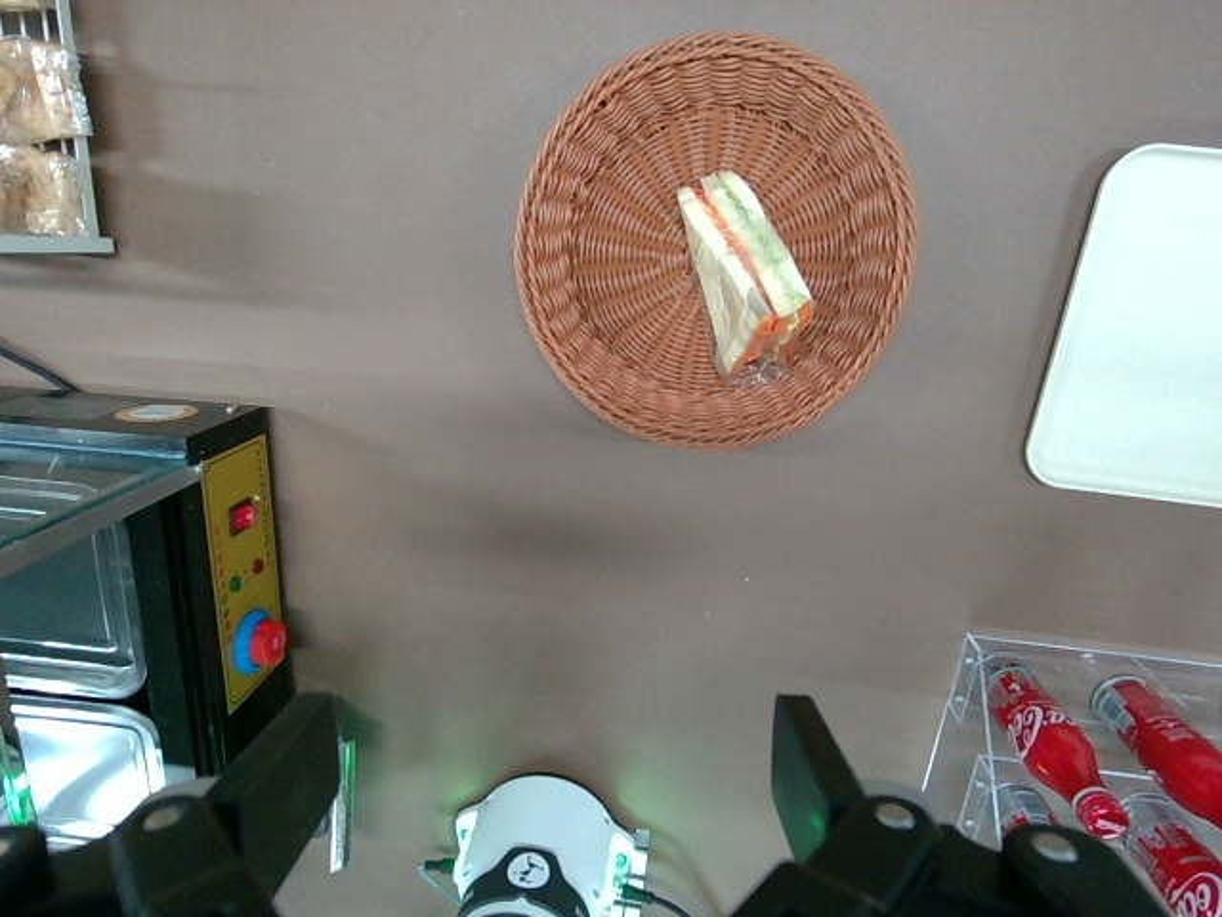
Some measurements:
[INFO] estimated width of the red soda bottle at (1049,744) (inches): 1.9
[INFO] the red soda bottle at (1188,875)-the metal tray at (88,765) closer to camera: red soda bottle
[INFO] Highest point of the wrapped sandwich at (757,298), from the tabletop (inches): 4.8
